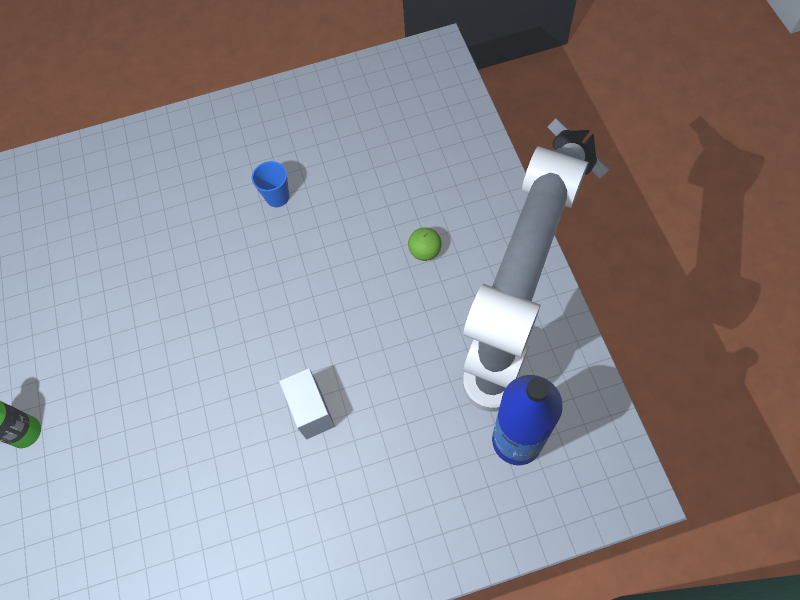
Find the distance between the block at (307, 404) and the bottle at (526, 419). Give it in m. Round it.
0.4

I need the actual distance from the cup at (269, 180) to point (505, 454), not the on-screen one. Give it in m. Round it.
0.7

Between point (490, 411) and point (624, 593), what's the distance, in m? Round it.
0.9

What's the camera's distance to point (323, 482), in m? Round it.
1.2

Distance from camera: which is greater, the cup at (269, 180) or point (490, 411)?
cup at (269, 180)

